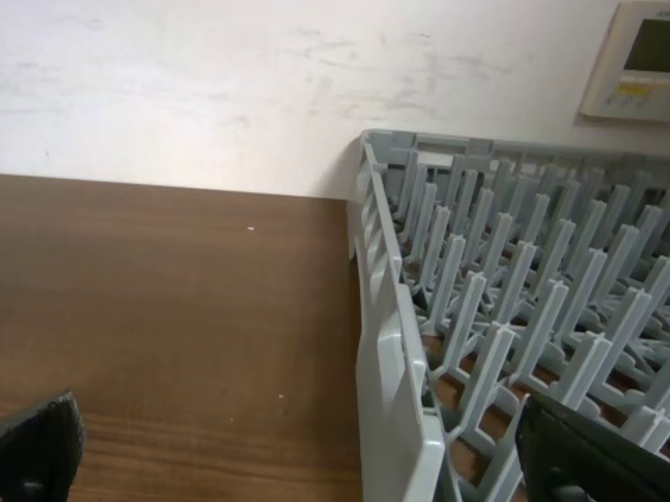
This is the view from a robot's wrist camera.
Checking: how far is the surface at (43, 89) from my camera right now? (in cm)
Its depth is about 53.5cm.
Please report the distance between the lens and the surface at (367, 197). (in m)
Roughly 0.430m from the viewpoint.
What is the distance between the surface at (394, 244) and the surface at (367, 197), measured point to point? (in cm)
Somewhere around 12.3cm.
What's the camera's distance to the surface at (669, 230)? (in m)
It's roughly 0.603m from the lens.
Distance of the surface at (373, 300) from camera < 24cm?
No
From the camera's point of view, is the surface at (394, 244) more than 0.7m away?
No
